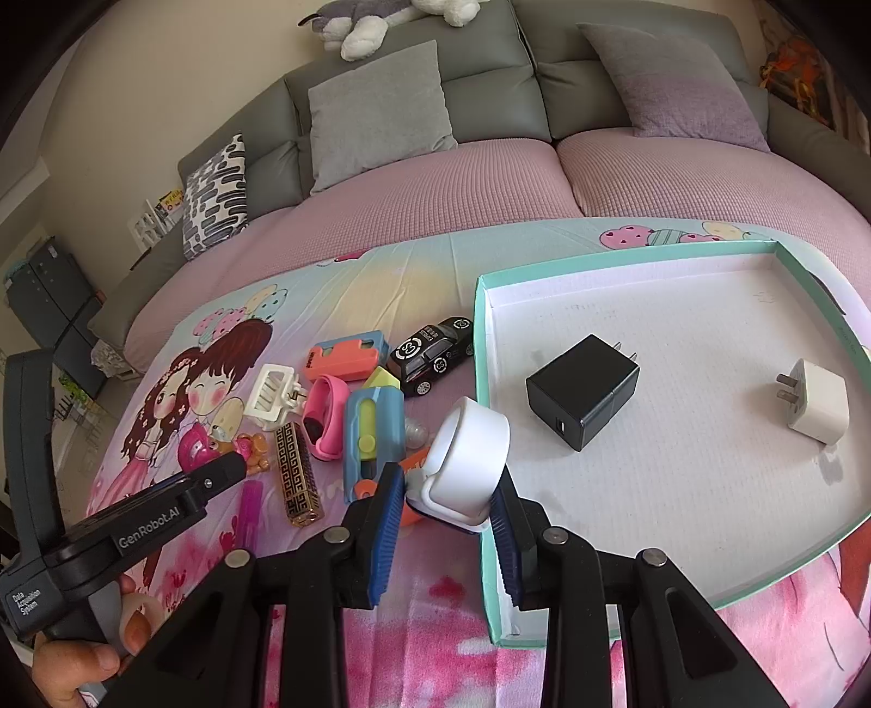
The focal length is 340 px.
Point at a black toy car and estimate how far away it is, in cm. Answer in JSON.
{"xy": [433, 352], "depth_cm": 22.0}
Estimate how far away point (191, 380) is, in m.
0.348
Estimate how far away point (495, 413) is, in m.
0.113
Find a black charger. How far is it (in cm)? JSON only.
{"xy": [583, 390], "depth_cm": 15.5}
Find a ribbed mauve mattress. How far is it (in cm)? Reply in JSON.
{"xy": [436, 196], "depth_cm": 45.7}
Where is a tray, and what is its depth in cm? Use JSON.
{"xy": [482, 349], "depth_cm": 20.2}
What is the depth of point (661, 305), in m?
0.202
